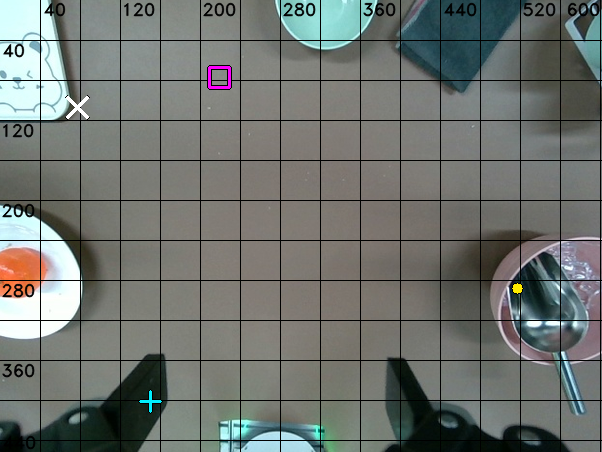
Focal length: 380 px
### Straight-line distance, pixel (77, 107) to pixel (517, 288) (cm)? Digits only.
68.5

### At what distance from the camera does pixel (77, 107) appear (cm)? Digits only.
53.0

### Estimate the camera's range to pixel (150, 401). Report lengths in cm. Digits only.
13.3

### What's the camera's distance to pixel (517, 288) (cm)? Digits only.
54.0

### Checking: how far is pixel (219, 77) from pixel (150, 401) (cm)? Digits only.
47.1

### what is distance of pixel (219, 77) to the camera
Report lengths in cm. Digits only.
51.7

